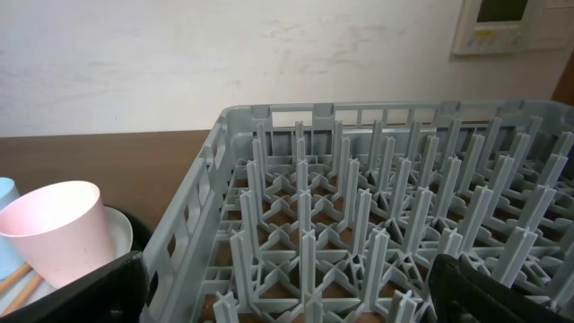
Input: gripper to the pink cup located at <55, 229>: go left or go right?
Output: Left for the pink cup located at <55, 229>.
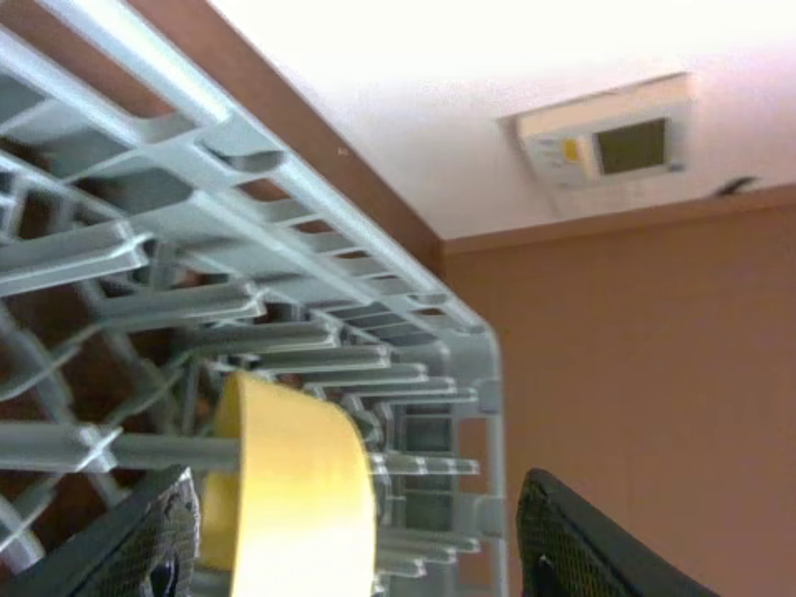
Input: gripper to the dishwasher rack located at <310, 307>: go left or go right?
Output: Left for the dishwasher rack located at <310, 307>.
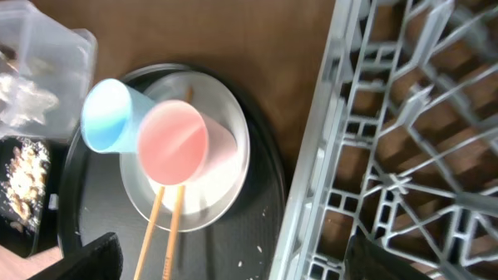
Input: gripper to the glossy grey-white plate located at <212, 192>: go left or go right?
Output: Left for the glossy grey-white plate located at <212, 192>.
